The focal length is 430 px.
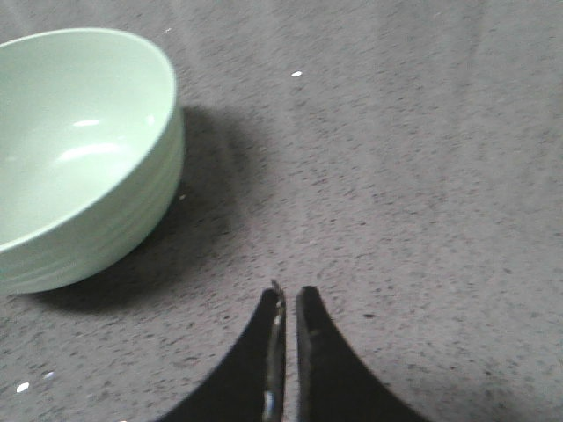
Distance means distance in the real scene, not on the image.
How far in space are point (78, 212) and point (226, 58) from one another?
27.9cm

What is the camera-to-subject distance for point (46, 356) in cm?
25.7

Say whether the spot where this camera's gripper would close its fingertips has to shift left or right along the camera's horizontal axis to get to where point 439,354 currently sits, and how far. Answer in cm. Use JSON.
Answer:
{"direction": "right", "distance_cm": 8.1}

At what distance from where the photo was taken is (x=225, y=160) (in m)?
0.344

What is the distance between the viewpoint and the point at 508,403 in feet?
0.696

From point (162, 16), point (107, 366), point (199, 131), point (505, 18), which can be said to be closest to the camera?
point (107, 366)

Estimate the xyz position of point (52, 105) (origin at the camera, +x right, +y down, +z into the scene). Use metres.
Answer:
(-0.180, -0.074, 0.337)

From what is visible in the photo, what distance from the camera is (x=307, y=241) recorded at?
0.938ft

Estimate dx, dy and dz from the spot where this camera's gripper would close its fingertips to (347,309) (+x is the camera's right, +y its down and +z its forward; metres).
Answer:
(0.036, 0.031, 0.136)

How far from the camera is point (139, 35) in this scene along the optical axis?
0.482 meters

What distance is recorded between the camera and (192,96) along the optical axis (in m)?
0.402

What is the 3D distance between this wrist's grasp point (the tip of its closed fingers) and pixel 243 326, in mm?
146

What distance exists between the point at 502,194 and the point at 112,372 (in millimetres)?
267

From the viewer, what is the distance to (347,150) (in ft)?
1.094

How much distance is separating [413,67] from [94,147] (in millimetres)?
281

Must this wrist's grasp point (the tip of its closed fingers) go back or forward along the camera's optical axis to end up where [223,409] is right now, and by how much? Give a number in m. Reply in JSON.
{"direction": "back", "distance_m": 0.052}

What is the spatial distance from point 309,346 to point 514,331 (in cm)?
19.6

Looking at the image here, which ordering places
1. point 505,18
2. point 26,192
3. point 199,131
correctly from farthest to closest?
point 505,18 > point 199,131 > point 26,192

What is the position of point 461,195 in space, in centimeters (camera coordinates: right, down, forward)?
(12.0, -0.4, 29.4)

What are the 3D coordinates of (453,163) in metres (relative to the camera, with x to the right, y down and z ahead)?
(0.121, -0.027, 0.312)

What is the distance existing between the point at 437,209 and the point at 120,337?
216 millimetres

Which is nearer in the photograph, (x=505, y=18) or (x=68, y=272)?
(x=68, y=272)

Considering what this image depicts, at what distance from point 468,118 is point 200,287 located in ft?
0.787

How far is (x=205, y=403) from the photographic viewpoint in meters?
0.067

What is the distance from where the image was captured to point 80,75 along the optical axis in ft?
1.072

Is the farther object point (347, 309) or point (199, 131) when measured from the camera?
point (199, 131)

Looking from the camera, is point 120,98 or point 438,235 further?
point 120,98
